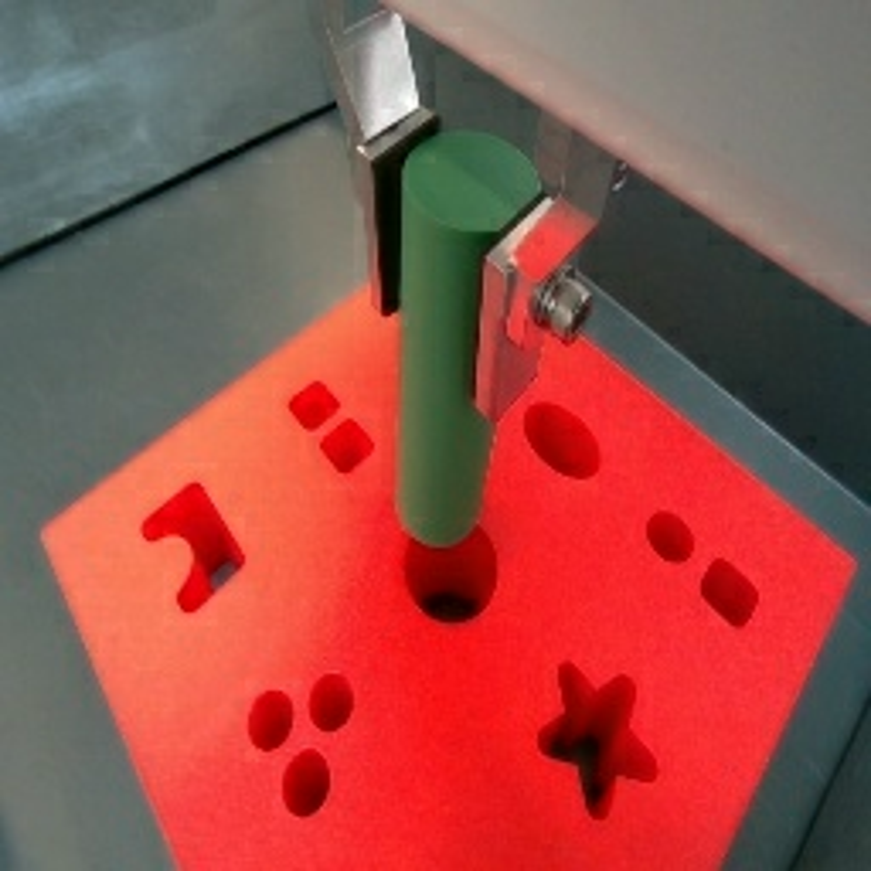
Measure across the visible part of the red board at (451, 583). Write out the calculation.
Real span ≈ 29.9 cm
Opposite edges: (62, 583), (848, 583)
Span in the image = 848 - 62 = 786 px
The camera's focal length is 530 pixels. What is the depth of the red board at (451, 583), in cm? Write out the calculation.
Distance = focal length × real span / span in the image = 530 × 29.9 / 786 = 20.2 cm
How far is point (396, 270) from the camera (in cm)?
14.4
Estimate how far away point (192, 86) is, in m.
0.430
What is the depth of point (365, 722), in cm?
17.5
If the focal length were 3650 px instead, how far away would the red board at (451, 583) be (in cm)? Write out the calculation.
Distance = focal length × real span / span in the image = 3650 × 29.9 / 786 = 138.8 cm
